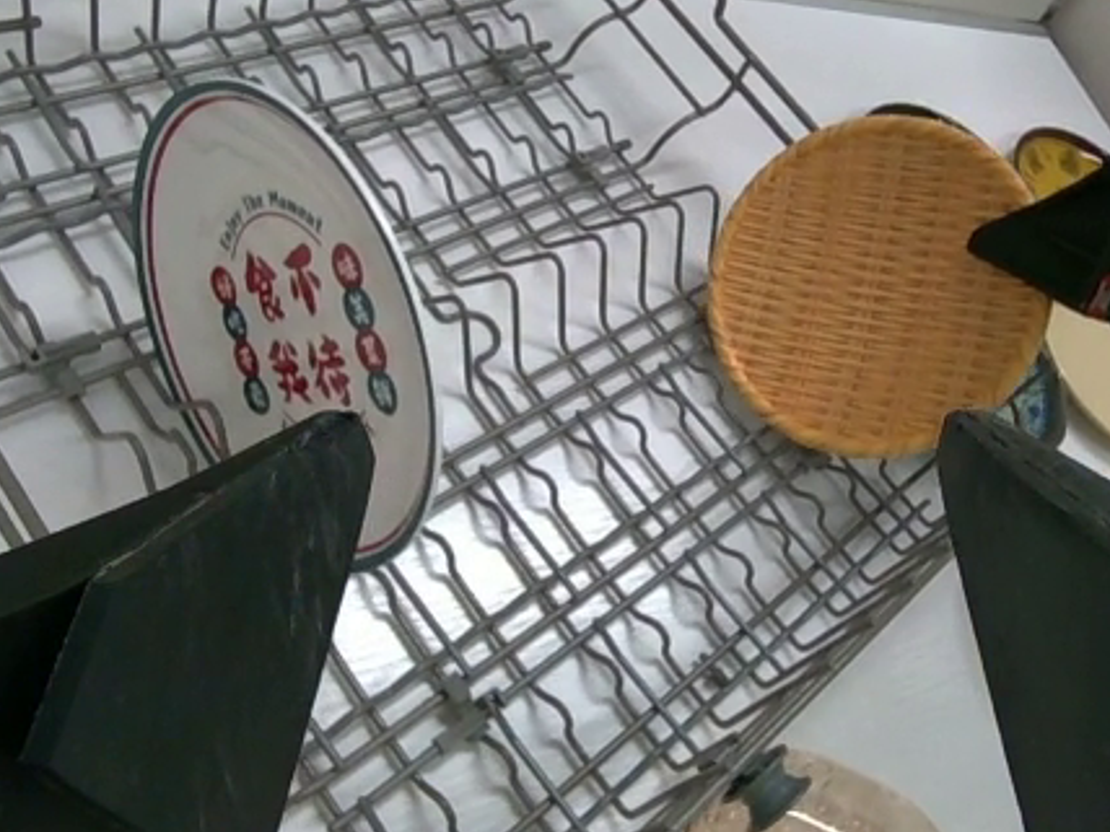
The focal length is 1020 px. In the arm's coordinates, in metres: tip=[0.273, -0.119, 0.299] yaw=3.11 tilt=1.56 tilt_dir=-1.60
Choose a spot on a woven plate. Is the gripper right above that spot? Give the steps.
Woven plate: at (857, 322)
Going straight down, the gripper lands at: (341, 827)
Offset right in the picture ≈ 0.200 m
Offset up in the picture ≈ 0.244 m
Picture right, in the arm's axes = (cos(yaw), sin(yaw)) = (cos(3.11), sin(3.11)) = (-1.000, 0.032)
Picture up, in the arm's axes = (-sin(yaw), cos(yaw)) = (-0.032, -1.000)
Move = offset right · picture right + offset up · picture up = 0.200 · (-1.000, 0.032) + 0.244 · (-0.032, -1.000) = (-0.208, -0.238) m
New position = tip + move = (0.273, -0.119) + (-0.208, -0.238) = (0.065, -0.357) m
Distance to move = √((-0.208)² + (-0.238)²) = 0.316 m
Lined up (within 0.02 m)? 0.316 ≥ 0.02, so no
